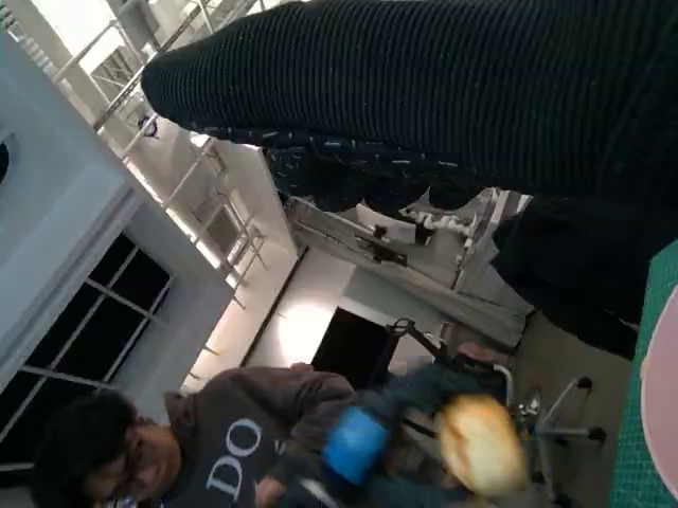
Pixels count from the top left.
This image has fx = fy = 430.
Tell me if pixel <79, 340> is nearer to the camera than 2 m.
=> no
Ranking pixel <255, 279> and pixel <60, 169> by distance from the camera, which comes out farther?
=> pixel <255, 279>
Range to pixel <109, 210> (m)?
=> 2.0 m
Estimate how far pixel <394, 250> lies from pixel <129, 185> in the physical scene. (Unit: m)
=> 2.9 m
Report the depth value at pixel <129, 185>. (Unit: m)
=> 2.1 m
Camera distance of pixel <144, 36> (m)?
=> 2.3 m
